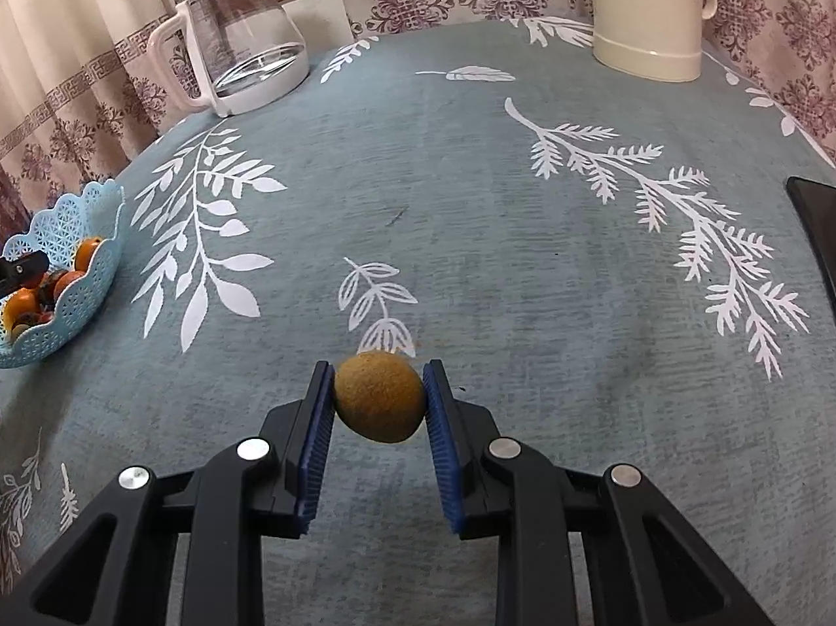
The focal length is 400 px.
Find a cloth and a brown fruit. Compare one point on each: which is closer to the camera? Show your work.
Cloth: at (500, 205), depth ≈ 22.0 cm
Brown fruit: at (380, 398), depth ≈ 10.2 cm
Depths: 10.2 < 22.0
Answer: brown fruit
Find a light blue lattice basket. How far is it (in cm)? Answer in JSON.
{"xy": [89, 214], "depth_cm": 32.6}
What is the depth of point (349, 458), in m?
0.144
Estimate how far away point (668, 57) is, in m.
0.268
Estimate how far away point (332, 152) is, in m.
0.315
